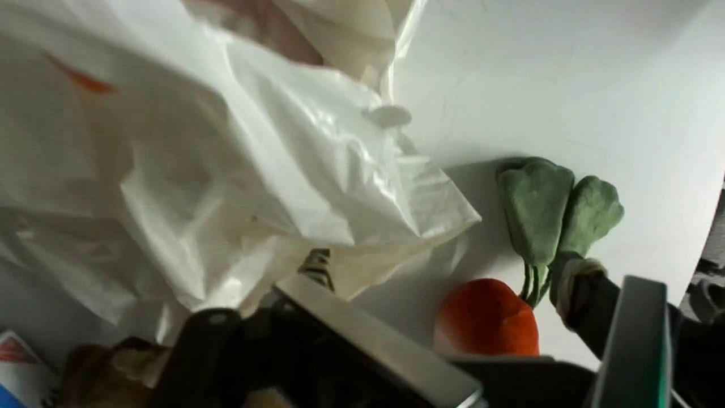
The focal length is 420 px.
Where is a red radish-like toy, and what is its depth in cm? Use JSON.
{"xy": [486, 318], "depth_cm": 29.0}
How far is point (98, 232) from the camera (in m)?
0.277
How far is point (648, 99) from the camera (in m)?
0.326
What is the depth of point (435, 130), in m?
0.318
